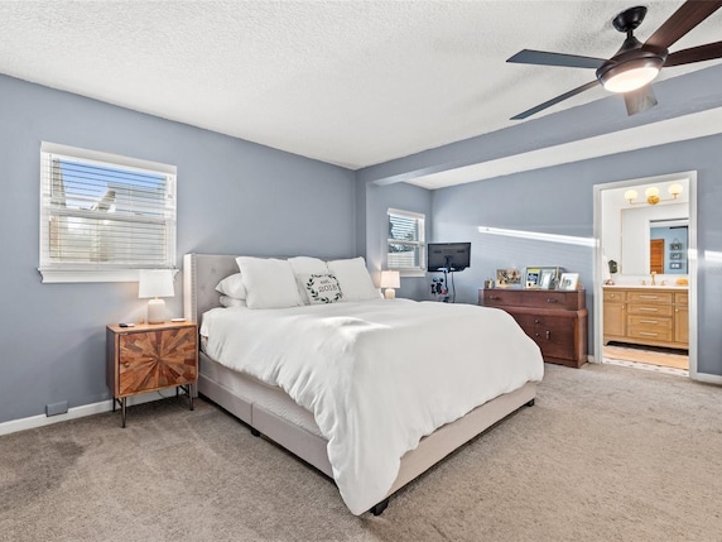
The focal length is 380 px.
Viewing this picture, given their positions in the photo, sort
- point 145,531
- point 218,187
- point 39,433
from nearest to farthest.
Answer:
point 145,531, point 39,433, point 218,187

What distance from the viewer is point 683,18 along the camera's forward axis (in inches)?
63.6

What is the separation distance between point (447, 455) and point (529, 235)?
3.91 meters

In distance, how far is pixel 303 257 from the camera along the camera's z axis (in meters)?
4.26

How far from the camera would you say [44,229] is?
276 centimetres

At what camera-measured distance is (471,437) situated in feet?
7.90

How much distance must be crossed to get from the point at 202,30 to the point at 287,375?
2015 mm

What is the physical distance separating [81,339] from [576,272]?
17.5 feet

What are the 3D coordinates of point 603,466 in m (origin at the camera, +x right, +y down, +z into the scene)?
(1.38, 1.11, 2.21)

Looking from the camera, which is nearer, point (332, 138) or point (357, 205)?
point (332, 138)

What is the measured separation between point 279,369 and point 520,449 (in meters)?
1.57

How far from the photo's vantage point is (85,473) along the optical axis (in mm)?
2067

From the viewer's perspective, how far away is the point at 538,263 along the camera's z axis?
5.24 metres

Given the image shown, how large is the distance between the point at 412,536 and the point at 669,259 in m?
5.89

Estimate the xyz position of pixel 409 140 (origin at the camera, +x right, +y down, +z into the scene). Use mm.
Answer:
(509, -1376, 4049)

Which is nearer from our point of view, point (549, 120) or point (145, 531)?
point (145, 531)

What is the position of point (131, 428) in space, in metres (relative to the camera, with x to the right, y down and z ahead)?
(-1.63, 1.12, 2.66)

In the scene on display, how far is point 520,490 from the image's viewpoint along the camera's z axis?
196cm

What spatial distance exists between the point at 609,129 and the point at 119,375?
421 centimetres

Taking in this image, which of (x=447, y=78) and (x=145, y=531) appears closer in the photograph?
(x=145, y=531)

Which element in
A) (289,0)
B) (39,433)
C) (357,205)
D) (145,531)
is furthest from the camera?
(357,205)

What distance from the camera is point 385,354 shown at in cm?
191

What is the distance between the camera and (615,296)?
566cm
